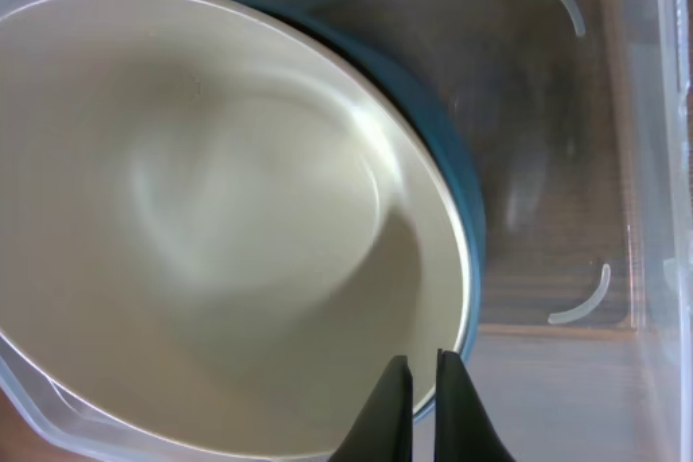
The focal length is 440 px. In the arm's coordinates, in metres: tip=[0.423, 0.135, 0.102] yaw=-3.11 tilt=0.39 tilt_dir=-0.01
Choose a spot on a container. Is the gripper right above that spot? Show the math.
Container: at (548, 57)
Where the gripper would land: (509, 204)
Offset right in the picture ≈ 0.008 m
Offset up in the picture ≈ 0.061 m
Picture right, in the arm's axes = (cos(yaw), sin(yaw)) = (cos(-3.11), sin(-3.11)) = (-1.000, -0.032)
Picture up, in the arm's axes = (-sin(yaw), cos(yaw)) = (0.032, -1.000)
Move = offset right · picture right + offset up · picture up = 0.008 · (-1.000, -0.032) + 0.061 · (0.032, -1.000) = (-0.006, -0.061) m
Target = tip + move = (0.423, 0.135) + (-0.006, -0.061) = (0.417, 0.074) m
Distance to move = √((-0.006)² + (-0.061)²) = 0.061 m
Lined up (within 0.02 m)? 0.061 ≥ 0.02, so no
